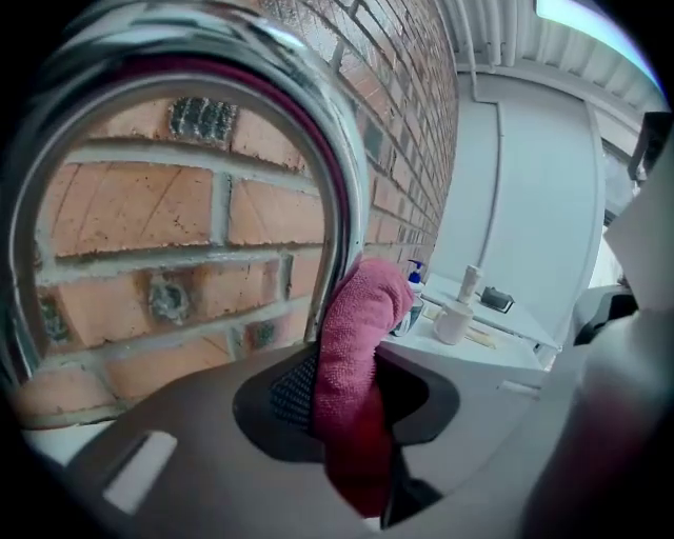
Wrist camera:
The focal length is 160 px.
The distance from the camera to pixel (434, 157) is 17.7 inches.
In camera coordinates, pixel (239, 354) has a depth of 5.4 inches.
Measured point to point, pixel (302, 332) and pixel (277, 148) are 8.3 inches apart.
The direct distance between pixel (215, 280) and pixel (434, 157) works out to 27.0 inches.
